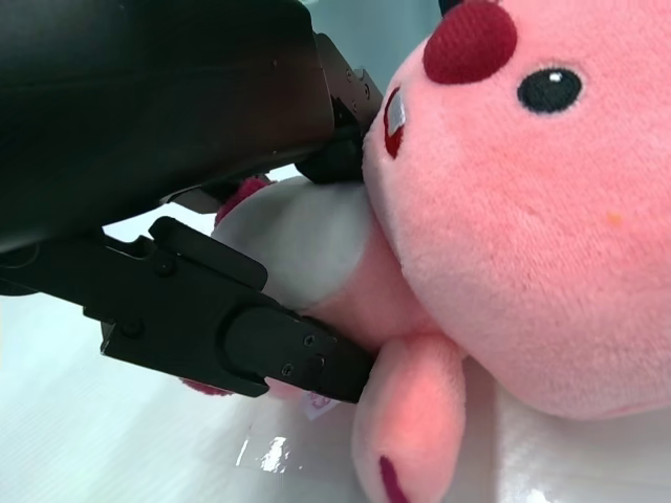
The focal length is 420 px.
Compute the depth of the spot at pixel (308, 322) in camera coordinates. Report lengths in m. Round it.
approx. 0.10 m
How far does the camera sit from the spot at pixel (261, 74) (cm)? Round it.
approx. 7 cm
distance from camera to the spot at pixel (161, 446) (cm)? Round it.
approx. 17 cm
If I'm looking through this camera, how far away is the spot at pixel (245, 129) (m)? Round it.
approx. 0.07 m
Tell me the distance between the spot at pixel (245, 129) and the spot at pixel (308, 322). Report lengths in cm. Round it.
approx. 5 cm
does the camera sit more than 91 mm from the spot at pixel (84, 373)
yes
